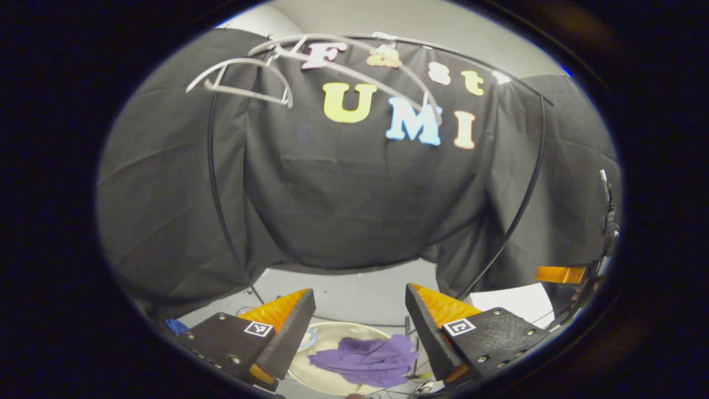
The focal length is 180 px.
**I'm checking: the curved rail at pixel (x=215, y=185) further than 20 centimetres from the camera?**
Yes.

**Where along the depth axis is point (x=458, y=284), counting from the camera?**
It's about 105.2 centimetres away.

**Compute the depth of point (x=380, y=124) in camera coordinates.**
The depth is 103.4 centimetres.

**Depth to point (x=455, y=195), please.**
115.1 centimetres.

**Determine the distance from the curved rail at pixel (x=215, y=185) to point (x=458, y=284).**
Estimated: 162.3 centimetres.

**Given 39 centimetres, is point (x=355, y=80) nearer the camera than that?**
No.

